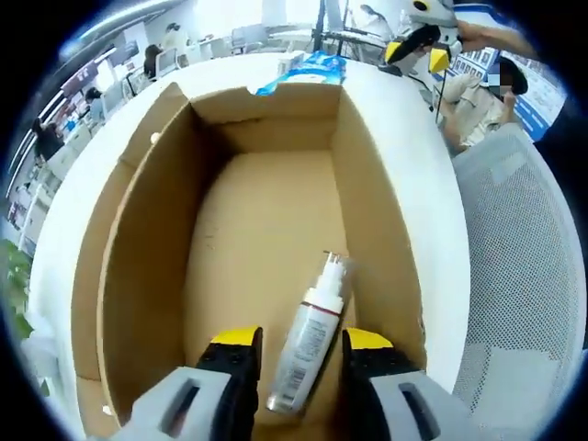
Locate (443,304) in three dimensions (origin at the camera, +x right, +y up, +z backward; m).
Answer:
(0.138, -0.064, -0.146)

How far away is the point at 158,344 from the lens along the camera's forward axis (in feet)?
0.317

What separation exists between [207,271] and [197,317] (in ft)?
0.135

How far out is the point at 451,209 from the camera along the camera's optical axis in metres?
0.191

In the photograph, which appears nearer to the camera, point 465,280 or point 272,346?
point 272,346

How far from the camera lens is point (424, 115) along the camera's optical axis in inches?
11.64

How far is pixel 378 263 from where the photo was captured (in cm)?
10.5

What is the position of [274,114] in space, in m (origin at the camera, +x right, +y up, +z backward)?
(-0.028, 0.123, -0.161)

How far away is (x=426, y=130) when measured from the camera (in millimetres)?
264

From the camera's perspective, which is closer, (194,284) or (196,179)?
(194,284)

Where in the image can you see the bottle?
(310,342)

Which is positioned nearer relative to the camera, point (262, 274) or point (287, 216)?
point (262, 274)

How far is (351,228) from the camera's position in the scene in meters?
0.151

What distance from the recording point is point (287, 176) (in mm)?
192

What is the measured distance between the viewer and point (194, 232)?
167 millimetres

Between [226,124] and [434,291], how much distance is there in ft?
0.874

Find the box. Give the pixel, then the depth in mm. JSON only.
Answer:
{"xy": [138, 239], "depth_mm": 94}

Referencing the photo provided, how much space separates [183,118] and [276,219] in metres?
0.136

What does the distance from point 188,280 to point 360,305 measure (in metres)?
0.145
